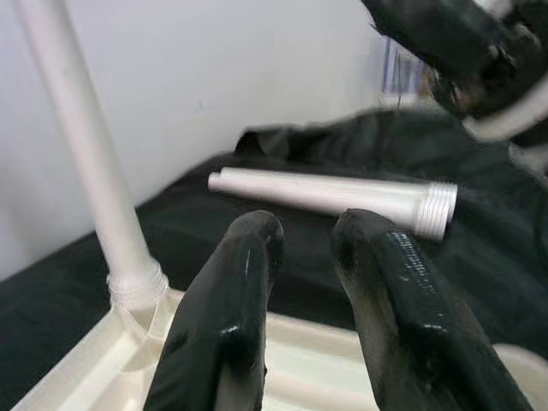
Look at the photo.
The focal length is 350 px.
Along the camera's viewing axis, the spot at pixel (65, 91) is 25.8 centimeters out.
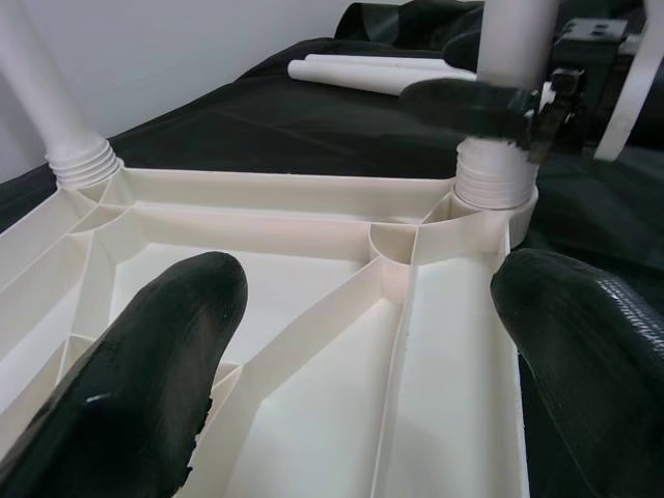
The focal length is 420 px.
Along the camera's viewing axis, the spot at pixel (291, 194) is 28.2 centimeters out.
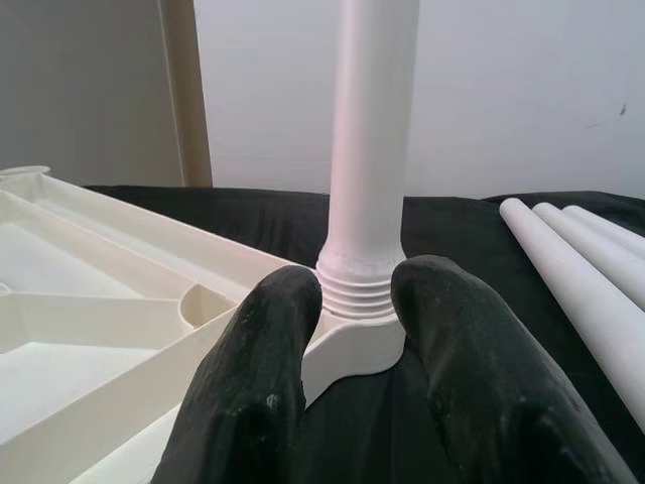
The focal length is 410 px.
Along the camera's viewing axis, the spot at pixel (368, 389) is 19.1 centimeters out.
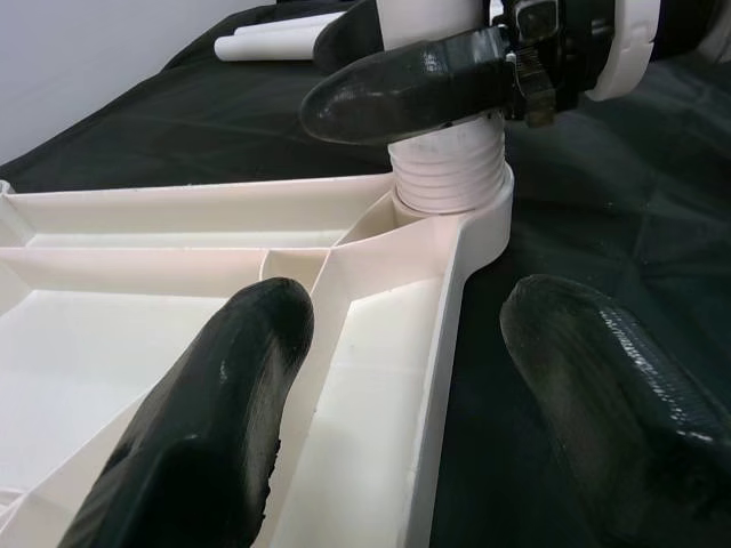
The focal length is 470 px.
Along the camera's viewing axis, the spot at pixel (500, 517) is 14.6 centimeters out.
